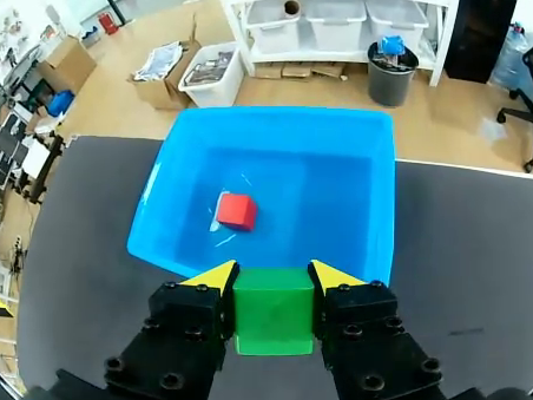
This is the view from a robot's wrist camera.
Input: If the red cube at (236,211) were perfectly sharp in this shot, would any blur on the green cube at (272,296) come from it being behind the focus or in front of the focus?
Output: In front of the focus
Input: A helper must lay a rope straight from the camera to one object. Which requires the shortest rope, the red cube at (236,211) or the green cube at (272,296)?
Output: The green cube
